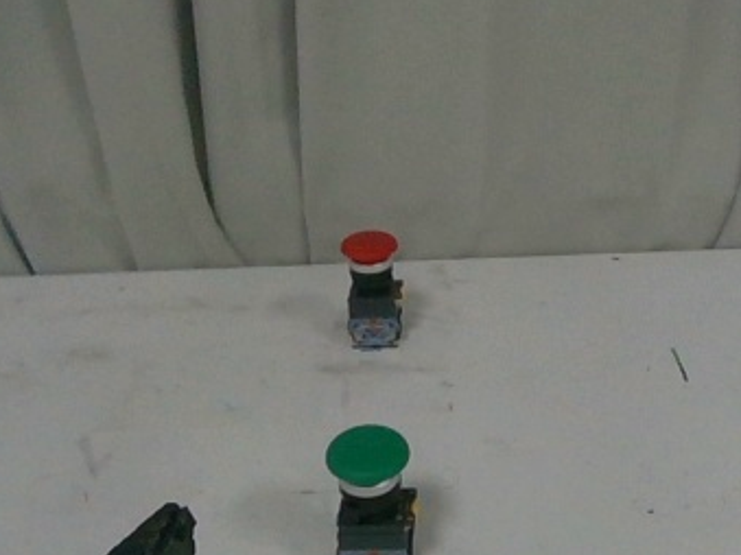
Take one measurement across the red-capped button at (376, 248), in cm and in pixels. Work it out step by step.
Actual span ≈ 3.6 cm
Edge pixels: (342, 248), (396, 248)
Span in pixels = 396 − 342 = 54 px
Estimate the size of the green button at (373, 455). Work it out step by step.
Actual span ≈ 3.6 cm
Edge pixels: (326, 455), (407, 455)
Span in pixels = 407 − 326 = 81 px
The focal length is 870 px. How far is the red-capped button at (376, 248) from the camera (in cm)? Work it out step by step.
Distance = focal length × actual span ÷ span in pixels = 870 × 3.6 ÷ 54 = 58.0 cm
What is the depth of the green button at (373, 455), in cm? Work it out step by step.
Distance = focal length × actual span ÷ span in pixels = 870 × 3.6 ÷ 81 = 38.7 cm
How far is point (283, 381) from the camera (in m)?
0.572
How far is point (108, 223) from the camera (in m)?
0.676
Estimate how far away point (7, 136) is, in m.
0.619
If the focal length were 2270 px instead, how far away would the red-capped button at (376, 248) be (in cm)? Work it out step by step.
Distance = focal length × actual span ÷ span in pixels = 2270 × 3.6 ÷ 54 = 151.3 cm
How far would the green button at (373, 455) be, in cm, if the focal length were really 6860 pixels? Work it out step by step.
Distance = focal length × actual span ÷ span in pixels = 6860 × 3.6 ÷ 81 = 304.9 cm
